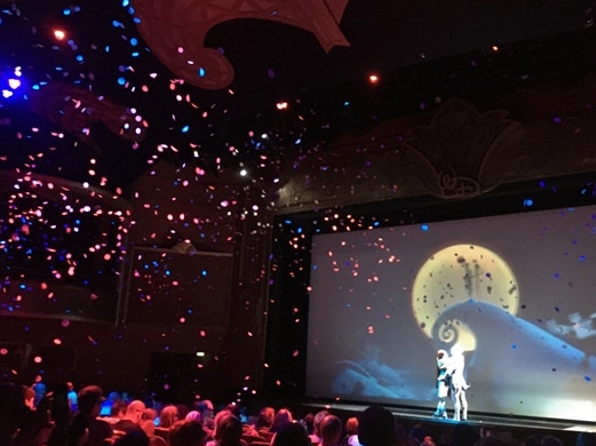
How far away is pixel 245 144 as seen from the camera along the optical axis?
8.30m

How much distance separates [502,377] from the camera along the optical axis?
7397 mm

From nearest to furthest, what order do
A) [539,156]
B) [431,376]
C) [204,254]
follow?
[539,156] → [431,376] → [204,254]

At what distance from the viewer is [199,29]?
349cm

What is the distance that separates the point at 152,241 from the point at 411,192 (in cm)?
412

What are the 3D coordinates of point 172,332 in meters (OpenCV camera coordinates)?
(-1.88, 1.64, 9.15)

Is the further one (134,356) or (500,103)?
(134,356)

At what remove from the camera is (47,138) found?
239 inches

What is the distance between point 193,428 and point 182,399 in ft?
20.8

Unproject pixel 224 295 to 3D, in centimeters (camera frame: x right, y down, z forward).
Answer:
(-111, 111, 928)

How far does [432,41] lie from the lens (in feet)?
11.6

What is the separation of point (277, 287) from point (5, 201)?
13.0 ft

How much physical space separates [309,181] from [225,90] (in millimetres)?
4695

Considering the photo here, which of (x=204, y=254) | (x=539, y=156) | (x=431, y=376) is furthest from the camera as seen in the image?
(x=204, y=254)

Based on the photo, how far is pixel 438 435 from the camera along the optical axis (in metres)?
6.60

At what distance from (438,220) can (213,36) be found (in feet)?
17.5

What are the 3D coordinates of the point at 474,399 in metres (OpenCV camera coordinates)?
(2.22, 2.22, 7.58)

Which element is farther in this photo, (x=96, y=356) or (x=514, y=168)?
(x=96, y=356)

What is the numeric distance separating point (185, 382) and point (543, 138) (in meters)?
5.68

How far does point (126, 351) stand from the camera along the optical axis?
30.1 feet

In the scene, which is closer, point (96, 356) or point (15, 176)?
point (15, 176)

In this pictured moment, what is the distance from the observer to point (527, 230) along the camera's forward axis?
745 centimetres

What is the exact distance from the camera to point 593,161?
6396mm
